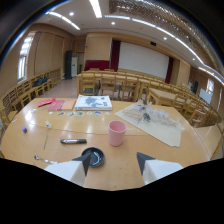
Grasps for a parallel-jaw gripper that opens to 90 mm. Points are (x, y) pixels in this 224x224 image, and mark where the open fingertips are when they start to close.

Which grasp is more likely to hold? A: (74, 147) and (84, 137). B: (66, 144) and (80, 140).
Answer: A

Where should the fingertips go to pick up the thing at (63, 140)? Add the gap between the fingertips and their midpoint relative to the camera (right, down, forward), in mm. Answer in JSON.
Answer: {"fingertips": [[70, 137], [76, 147]], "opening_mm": 72, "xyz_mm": [-186, 144, 376]}

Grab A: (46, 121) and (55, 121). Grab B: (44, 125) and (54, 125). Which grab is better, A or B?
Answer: B

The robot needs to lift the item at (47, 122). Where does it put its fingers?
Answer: [[46, 130], [52, 122]]

